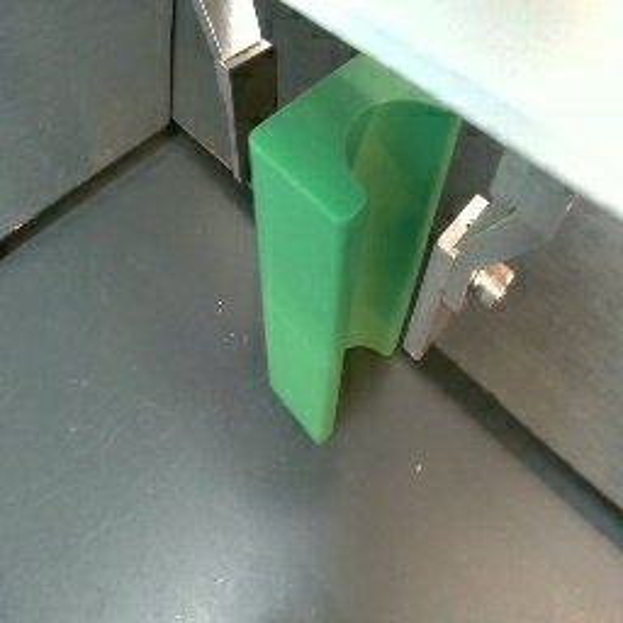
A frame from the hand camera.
[INFO] deeper of the point at (363, 283) and the point at (23, 249): point at (23, 249)
[INFO] the point at (122, 536) depth estimate (centimeters): 14.9
[INFO] depth to the point at (312, 539) (centimeters): 15.1
[INFO] range to the point at (371, 300) (centimeters): 16.7
[INFO] line length the point at (371, 300) to the point at (122, 536) (centimeters): 12.4
[INFO] estimated depth of the point at (266, 69) (centimeters): 14.5
[INFO] the point at (539, 585) camera range (centimeters): 14.4
